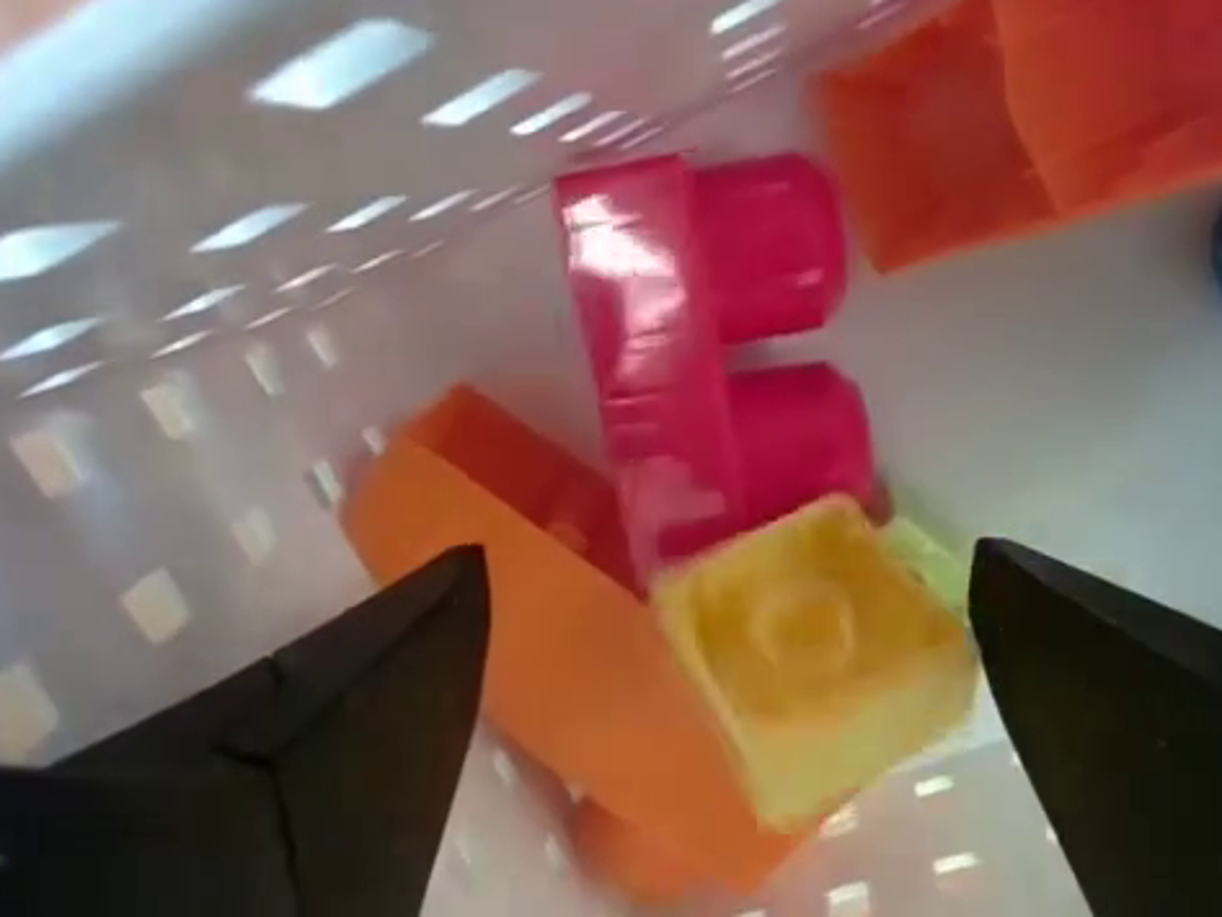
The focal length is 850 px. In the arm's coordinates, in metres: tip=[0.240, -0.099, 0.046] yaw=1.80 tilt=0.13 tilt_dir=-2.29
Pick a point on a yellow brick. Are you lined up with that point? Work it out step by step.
Yellow brick: pixel (817, 662)
Where the gripper would land: (751, 594)
Error right in the image ≈ 0.009 m
Error up in the image ≈ -0.007 m
Image right, in the arm's axes = (cos(yaw), sin(yaw)) = (cos(1.80), sin(1.80)) = (-0.227, 0.974)
Image up, in the arm's axes = (-sin(yaw), cos(yaw)) = (-0.974, -0.227)
Move = error right × image right + error up × image up = 0.009 × (-0.227, 0.974) + (-0.007) × (-0.974, -0.227) = (0.005, 0.010) m
New position = tip + move = (0.240, -0.099) + (0.005, 0.010) = (0.245, -0.089) m
Distance to move = √(0.005² + 0.010²) = 0.011 m
Lined up (within 0.02 m)? 0.011 < 0.02, so yes
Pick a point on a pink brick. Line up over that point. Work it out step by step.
Pink brick: pixel (701, 352)
Where the gripper would land: (751, 594)
Error right in the image ≈ -0.007 m
Error up in the image ≈ 0.029 m
Image right, in the arm's axes = (cos(yaw), sin(yaw)) = (cos(1.80), sin(1.80)) = (-0.227, 0.974)
Image up, in the arm's axes = (-sin(yaw), cos(yaw)) = (-0.974, -0.227)
Move = error right × image right + error up × image up = -0.007 × (-0.227, 0.974) + 0.029 × (-0.974, -0.227) = (-0.027, -0.013) m
New position = tip + move = (0.240, -0.099) + (-0.027, -0.013) = (0.213, -0.112) m
Distance to move = √((-0.027)² + (-0.013)²) = 0.030 m
Lined up already (within 0.02 m)? 0.030 ≥ 0.02, so no
